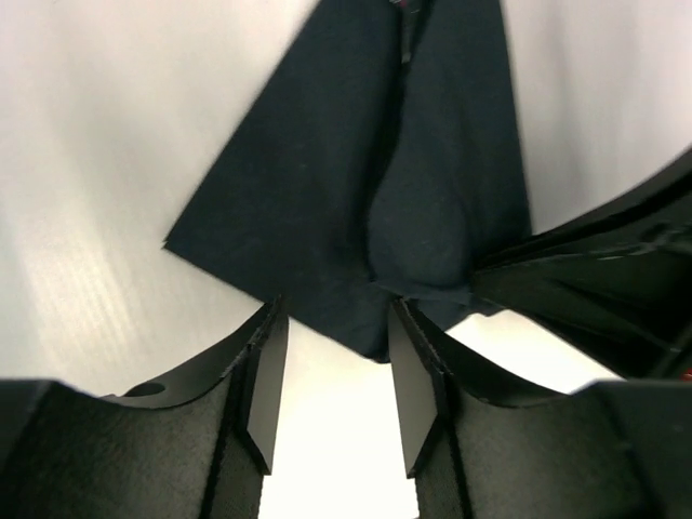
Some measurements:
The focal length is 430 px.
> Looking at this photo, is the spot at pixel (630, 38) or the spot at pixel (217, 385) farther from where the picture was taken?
the spot at pixel (630, 38)
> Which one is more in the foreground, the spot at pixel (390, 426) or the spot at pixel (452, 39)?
the spot at pixel (452, 39)
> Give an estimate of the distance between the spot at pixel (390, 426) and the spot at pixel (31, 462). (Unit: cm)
20.3 centimeters
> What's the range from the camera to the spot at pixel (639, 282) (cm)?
15.5 centimeters
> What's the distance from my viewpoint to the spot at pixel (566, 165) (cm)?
21.4 centimeters
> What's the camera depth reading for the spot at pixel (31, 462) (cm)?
3.6 centimeters
